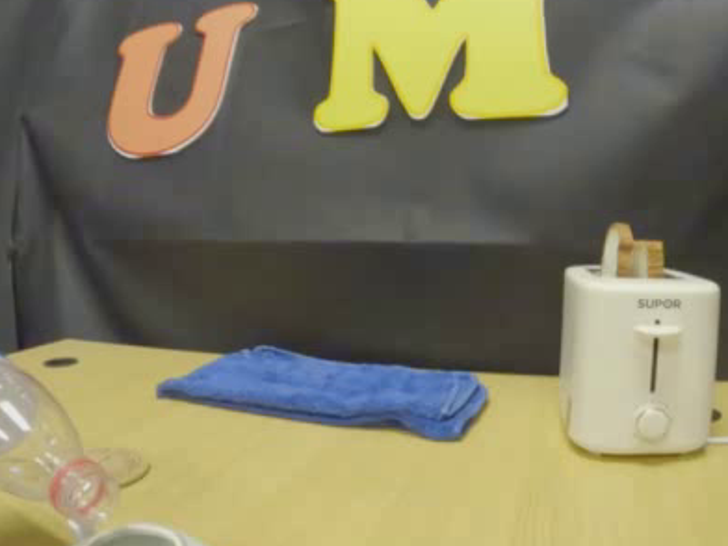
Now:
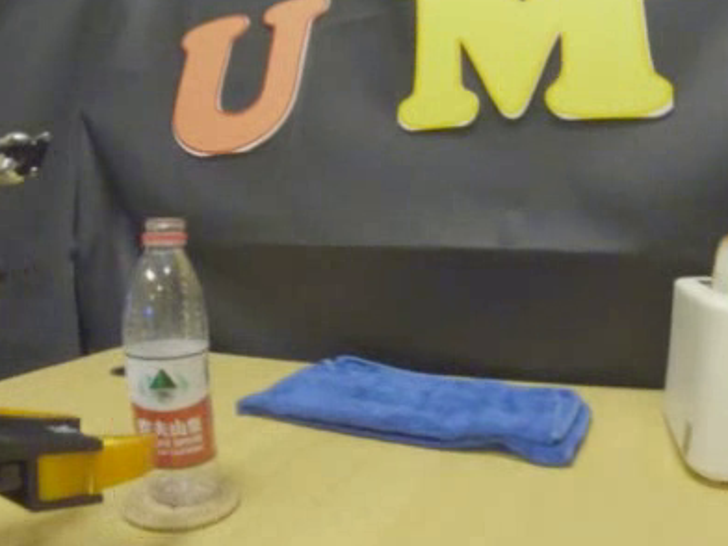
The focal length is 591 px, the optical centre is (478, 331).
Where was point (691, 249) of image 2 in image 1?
[583, 240]
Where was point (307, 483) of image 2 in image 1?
[213, 455]
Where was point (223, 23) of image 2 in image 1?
[158, 30]
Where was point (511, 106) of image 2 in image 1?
[418, 108]
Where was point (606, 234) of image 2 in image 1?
[503, 227]
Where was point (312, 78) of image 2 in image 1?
[237, 83]
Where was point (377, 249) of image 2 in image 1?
[292, 245]
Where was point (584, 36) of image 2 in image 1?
[486, 40]
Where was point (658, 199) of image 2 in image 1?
[552, 192]
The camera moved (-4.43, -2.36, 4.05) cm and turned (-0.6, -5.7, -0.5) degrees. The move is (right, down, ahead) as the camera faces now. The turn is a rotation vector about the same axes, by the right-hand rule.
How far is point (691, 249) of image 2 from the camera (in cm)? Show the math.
Match in image 1: (583, 240)
Lens distortion: too large to triangulate
Depth by eye ~ 60.6 cm
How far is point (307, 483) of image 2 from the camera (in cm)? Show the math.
Match in image 1: (213, 455)
Lens distortion: too large to triangulate
Depth by eye ~ 44.0 cm
